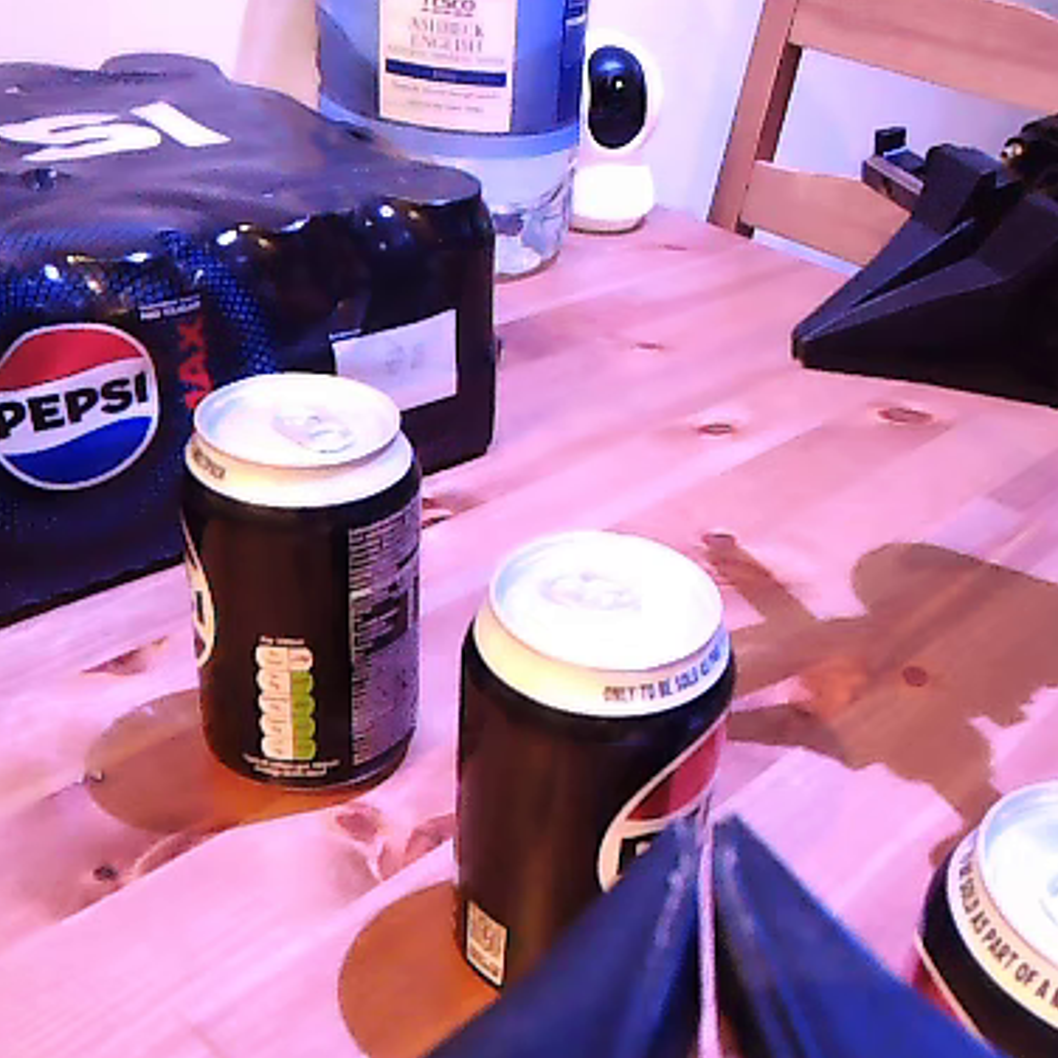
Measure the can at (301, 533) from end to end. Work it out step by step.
True size ≈ 12.2 cm
Edge pixels: (301, 375), (301, 786)
Size in pixels = 786 - 375 = 411 px
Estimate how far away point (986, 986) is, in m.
0.23
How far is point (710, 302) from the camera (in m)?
0.78
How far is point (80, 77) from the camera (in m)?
0.59
